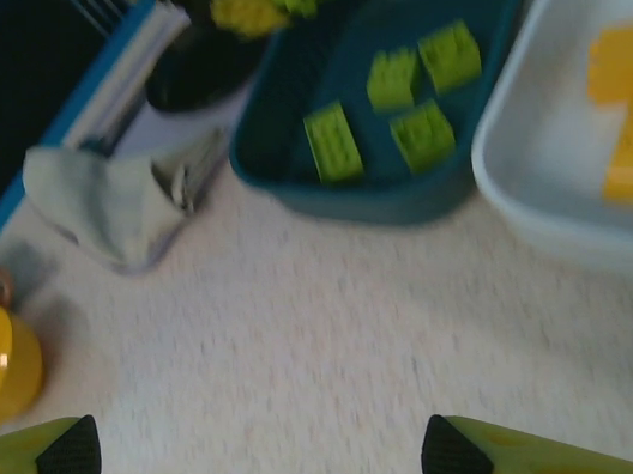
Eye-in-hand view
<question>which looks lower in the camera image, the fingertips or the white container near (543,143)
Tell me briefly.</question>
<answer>In the camera image, the fingertips appear lower than the white container near (543,143).</answer>
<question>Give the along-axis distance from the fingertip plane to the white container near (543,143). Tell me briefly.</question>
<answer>About 0.218 meters along the axis.</answer>
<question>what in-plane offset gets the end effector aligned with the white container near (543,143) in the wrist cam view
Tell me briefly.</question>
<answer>About 0.173 meters to the right and 0.015 meters up.</answer>
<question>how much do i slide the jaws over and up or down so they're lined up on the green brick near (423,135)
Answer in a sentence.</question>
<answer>Shift it 0.109 meters to the right and 0.014 meters up.</answer>
